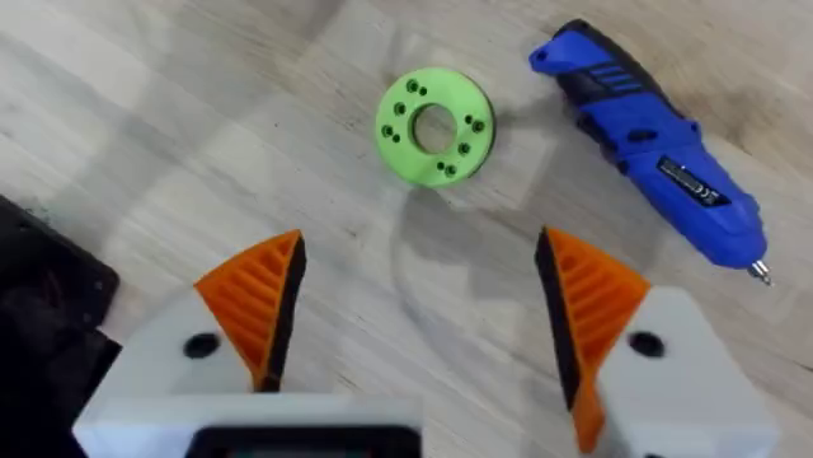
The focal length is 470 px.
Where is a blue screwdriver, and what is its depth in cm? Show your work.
Location: (651, 144)
Edges: (554, 36), (763, 260)
Size in pixels = √((763 - 554)² + (260 - 36)²) = 306 px
Actual size ≈ 20.4 cm
Distance from the camera = focal length · actual size / size in pixels = 470 · 20.4 / 306 = 31.3 cm
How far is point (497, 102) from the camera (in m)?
0.36
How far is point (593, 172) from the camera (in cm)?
35.2
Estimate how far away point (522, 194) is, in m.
0.37
